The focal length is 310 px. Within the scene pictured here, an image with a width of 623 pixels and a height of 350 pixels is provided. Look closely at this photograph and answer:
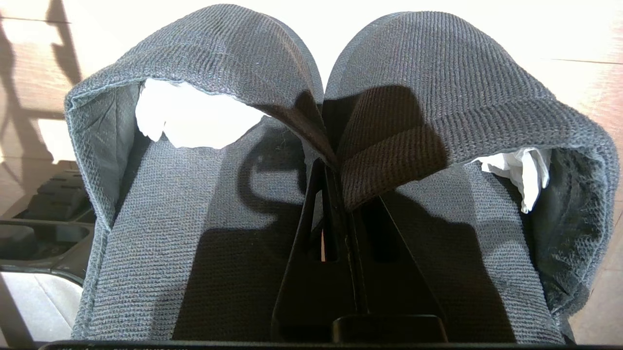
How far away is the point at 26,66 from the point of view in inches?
16.04

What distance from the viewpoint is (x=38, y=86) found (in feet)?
1.374

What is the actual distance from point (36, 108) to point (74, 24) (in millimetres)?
139

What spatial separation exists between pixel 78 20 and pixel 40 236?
0.262 m

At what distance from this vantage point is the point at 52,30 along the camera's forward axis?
38.7 cm

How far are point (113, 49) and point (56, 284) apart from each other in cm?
28.9

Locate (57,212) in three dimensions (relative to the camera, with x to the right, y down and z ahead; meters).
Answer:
(-0.301, 0.040, 0.368)

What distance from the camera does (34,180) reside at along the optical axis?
49.0 centimetres

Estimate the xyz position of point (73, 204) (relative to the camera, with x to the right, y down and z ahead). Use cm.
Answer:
(-29.0, 3.2, 37.8)

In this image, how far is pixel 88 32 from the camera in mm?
386

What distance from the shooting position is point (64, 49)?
396 mm

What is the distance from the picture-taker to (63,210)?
0.371 m

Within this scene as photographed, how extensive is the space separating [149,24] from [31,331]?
1.128 feet

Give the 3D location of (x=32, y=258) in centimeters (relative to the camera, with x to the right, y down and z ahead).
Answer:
(-25.1, 7.2, 28.1)

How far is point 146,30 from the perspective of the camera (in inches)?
14.81

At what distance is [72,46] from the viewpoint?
1.294ft
